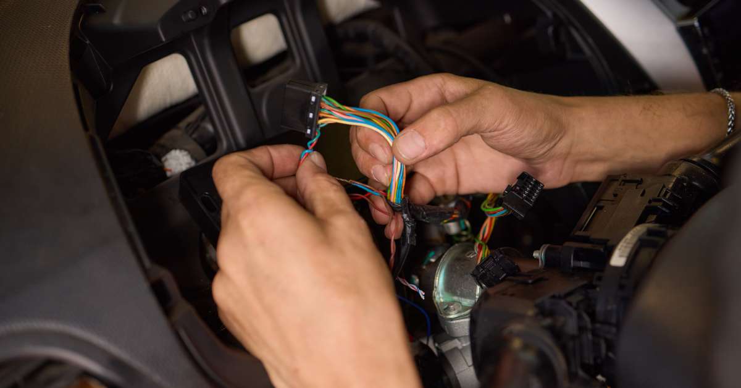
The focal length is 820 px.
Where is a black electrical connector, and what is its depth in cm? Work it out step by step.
Pixel: (302, 106)
Endpoints: (299, 131), (306, 81)
Size in the image = sqrt((306 - 299)**2 + (131 - 81)**2) = 50 px
Real size ~ 2.4 cm
Distance from the camera = focal length * real size / size in the image = 820 * 2.4 / 50 = 39.4 cm
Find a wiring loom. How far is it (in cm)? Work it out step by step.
Pixel: (396, 183)
Endpoints: (326, 96), (423, 298)
Size in the image = sqrt((423 - 326)**2 + (298 - 96)**2) = 224 px
Real size ~ 10.6 cm
Distance from the camera = focal length * real size / size in the image = 820 * 10.6 / 224 = 38.8 cm
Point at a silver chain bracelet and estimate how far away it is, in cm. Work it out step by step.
Pixel: (730, 107)
Endpoints: (722, 88), (733, 130)
Size in the image = sqrt((733 - 722)**2 + (130 - 88)**2) = 43 px
Real size ~ 2.7 cm
Distance from the camera = focal length * real size / size in the image = 820 * 2.7 / 43 = 51.5 cm
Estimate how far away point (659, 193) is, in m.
0.40
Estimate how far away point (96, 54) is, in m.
0.40
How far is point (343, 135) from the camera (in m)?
0.46
